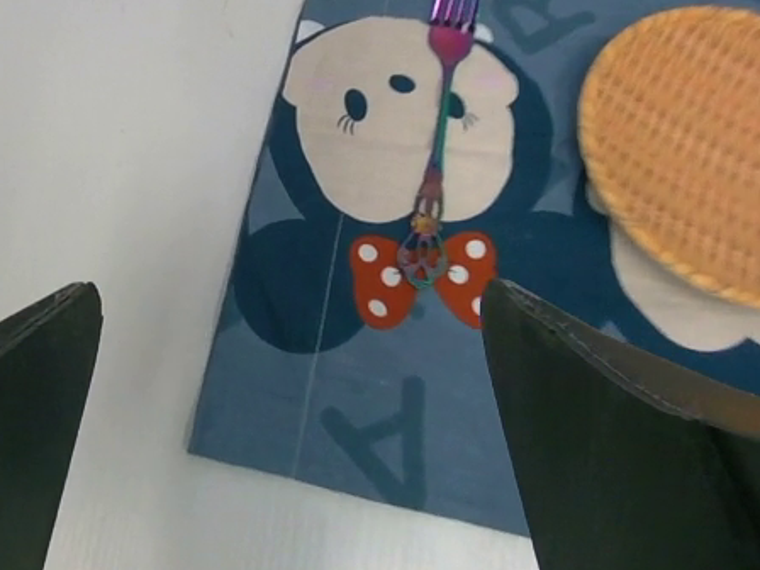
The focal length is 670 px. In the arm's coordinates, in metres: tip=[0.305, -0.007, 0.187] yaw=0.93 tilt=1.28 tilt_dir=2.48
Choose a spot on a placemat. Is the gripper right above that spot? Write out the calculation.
Placemat: at (326, 396)
Going straight down, the gripper lands at: (275, 402)
Gap right in the picture ≈ 0.024 m
Gap up in the picture ≈ 0.003 m
Picture right, in the arm's axes = (cos(yaw), sin(yaw)) = (cos(0.93), sin(0.93)) = (0.598, 0.802)
Picture up, in the arm's axes = (-sin(yaw), cos(yaw)) = (-0.802, 0.598)
Move = gap right * picture right + gap up * picture up = 0.024 * (0.598, 0.802) + 0.003 * (-0.802, 0.598) = (0.012, 0.021) m
New position = tip + move = (0.305, -0.007) + (0.012, 0.021) = (0.317, 0.014) m
Length of the move = sqrt(0.012^2 + 0.021^2) = 0.024 m
Lined up (within 0.02 m)? 0.024 >= 0.02, so no
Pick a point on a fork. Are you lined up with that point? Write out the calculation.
Fork: at (423, 263)
Going straight down, the gripper lands at: (275, 402)
Gap right in the picture ≈ 0.074 m
Gap up in the picture ≈ 0.068 m
Picture right, in the arm's axes = (cos(yaw), sin(yaw)) = (cos(0.93), sin(0.93)) = (0.598, 0.802)
Picture up, in the arm's axes = (-sin(yaw), cos(yaw)) = (-0.802, 0.598)
Move = gap right * picture right + gap up * picture up = 0.074 * (0.598, 0.802) + 0.068 * (-0.802, 0.598) = (-0.010, 0.100) m
New position = tip + move = (0.305, -0.007) + (-0.010, 0.100) = (0.295, 0.093) m
Length of the move = sqrt((-0.010)^2 + 0.100^2) = 0.100 m
Lined up (within 0.02 m)? 0.100 >= 0.02, so no
